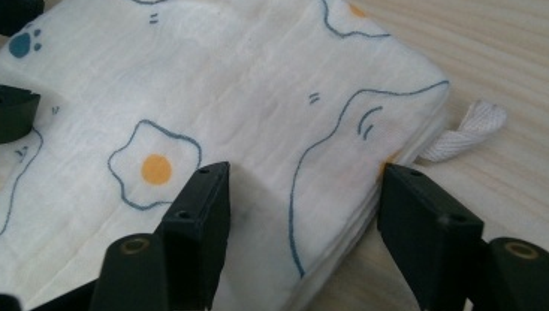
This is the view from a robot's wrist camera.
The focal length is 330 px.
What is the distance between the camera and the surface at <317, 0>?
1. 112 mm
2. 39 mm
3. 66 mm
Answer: 1.
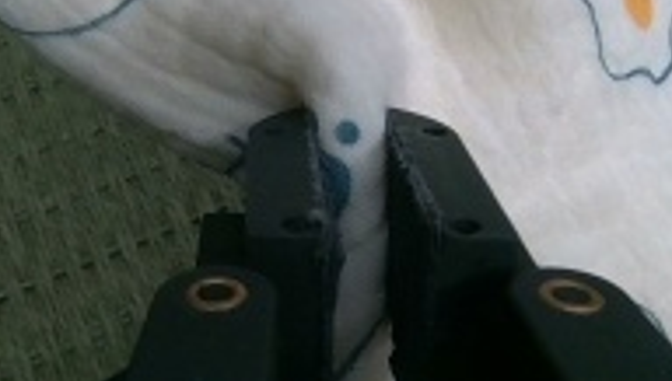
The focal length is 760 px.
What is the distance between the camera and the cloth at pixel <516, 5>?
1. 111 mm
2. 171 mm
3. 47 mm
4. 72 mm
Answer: 1.
